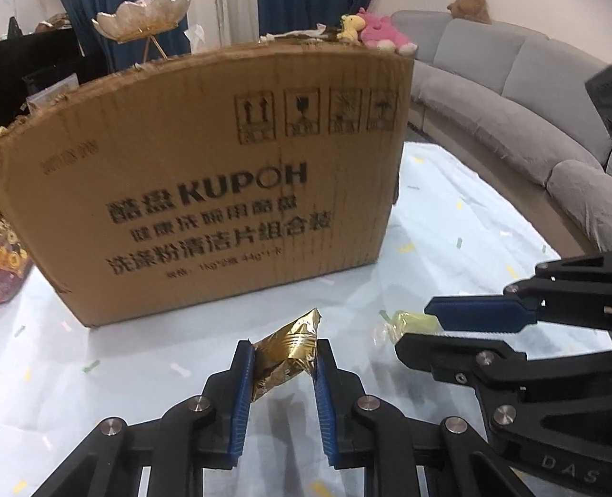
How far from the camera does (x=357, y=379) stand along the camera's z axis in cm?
9.1

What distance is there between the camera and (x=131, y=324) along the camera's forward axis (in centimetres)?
17.7

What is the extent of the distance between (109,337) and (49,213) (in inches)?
4.07

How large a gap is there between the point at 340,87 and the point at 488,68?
70.77 inches

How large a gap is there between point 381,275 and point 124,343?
0.634ft

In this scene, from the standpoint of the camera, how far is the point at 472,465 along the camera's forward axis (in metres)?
0.050

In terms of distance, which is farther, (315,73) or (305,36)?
(305,36)

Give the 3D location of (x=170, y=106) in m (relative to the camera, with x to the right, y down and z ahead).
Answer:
(-0.054, -0.061, 0.102)

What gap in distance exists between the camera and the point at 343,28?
1930mm

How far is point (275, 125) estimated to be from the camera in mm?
125

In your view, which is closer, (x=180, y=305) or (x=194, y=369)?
(x=194, y=369)

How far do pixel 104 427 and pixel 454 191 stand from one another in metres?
0.364

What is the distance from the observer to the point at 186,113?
0.107 m

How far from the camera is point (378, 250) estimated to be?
8.40 inches

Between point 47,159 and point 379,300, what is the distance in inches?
8.45

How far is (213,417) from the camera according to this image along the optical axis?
0.070 meters

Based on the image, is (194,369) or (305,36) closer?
(194,369)

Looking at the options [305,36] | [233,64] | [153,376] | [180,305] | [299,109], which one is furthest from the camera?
[305,36]

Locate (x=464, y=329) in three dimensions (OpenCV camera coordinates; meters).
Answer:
(0.080, 0.038, 0.128)

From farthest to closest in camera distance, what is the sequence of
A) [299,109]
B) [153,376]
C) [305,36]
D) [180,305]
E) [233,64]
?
[305,36] → [180,305] → [153,376] → [299,109] → [233,64]

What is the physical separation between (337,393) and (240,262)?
112mm

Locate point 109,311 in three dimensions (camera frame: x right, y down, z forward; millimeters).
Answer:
(-134, 40, 164)

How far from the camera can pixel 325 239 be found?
186 mm
